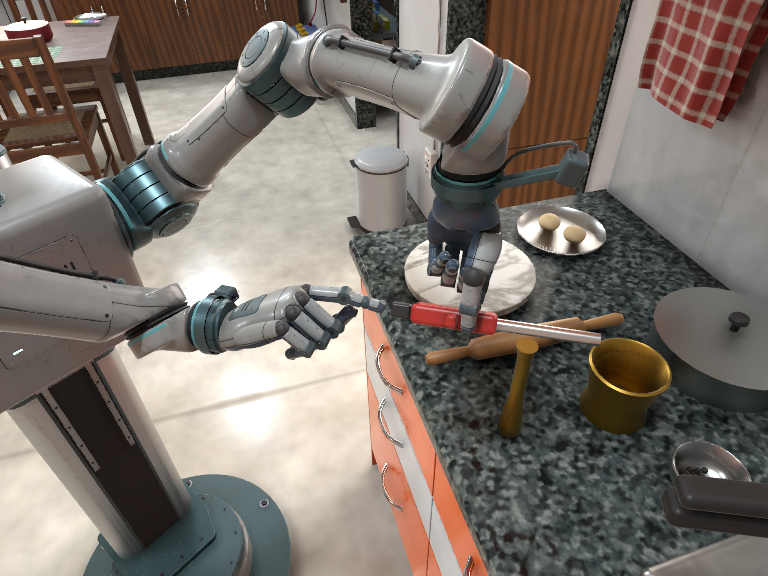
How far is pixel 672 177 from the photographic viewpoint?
1033 mm

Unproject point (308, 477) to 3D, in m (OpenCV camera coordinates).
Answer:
(-0.232, 0.582, 1.632)

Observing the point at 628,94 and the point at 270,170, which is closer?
the point at 628,94

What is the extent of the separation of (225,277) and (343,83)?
1.98 meters

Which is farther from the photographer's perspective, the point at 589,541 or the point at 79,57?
the point at 79,57

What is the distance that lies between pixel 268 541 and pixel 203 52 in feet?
13.44

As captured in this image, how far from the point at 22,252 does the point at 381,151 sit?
6.436 ft

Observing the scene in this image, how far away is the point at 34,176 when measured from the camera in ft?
2.30

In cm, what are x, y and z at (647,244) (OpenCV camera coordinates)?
(53.0, -8.7, 106.8)

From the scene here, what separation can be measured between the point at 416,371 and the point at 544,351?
0.691ft

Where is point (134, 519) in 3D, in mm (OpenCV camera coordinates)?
(-586, 544, 1249)

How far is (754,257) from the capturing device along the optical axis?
0.90 meters

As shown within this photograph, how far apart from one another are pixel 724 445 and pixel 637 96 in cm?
70.4

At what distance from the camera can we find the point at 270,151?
3.36 meters

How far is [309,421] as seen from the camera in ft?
5.87

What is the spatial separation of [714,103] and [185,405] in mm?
1728

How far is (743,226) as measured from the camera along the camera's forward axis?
905 mm

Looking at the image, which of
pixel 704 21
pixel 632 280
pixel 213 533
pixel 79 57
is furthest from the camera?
pixel 79 57

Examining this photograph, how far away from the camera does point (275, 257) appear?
2.50 m

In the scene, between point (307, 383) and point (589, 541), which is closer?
point (589, 541)

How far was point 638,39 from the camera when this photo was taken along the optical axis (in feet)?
3.45

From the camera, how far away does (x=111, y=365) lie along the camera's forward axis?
102.4cm

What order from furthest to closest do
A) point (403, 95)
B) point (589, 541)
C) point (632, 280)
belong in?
point (632, 280) > point (589, 541) > point (403, 95)
